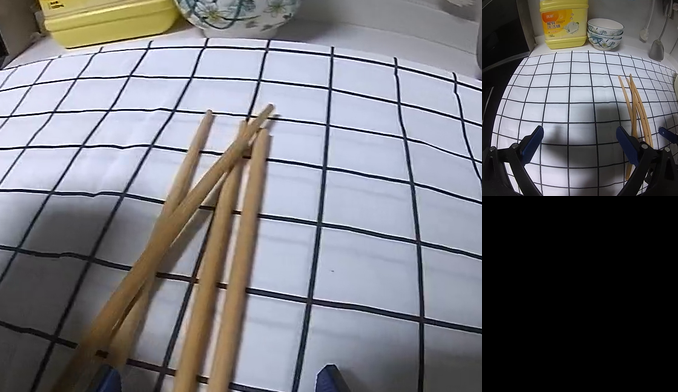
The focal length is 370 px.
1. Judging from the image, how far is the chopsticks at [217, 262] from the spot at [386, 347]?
about 7.4 centimeters
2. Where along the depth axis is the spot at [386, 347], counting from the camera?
about 12.2 centimeters
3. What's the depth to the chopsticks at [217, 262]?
about 14.8 centimeters
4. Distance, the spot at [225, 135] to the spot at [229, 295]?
about 10.2 centimeters
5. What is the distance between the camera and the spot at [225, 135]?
about 20.9 centimeters
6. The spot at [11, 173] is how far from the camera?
about 20.2 centimeters
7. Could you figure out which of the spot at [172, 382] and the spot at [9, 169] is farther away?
the spot at [9, 169]
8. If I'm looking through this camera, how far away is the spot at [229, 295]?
about 13.6 centimeters
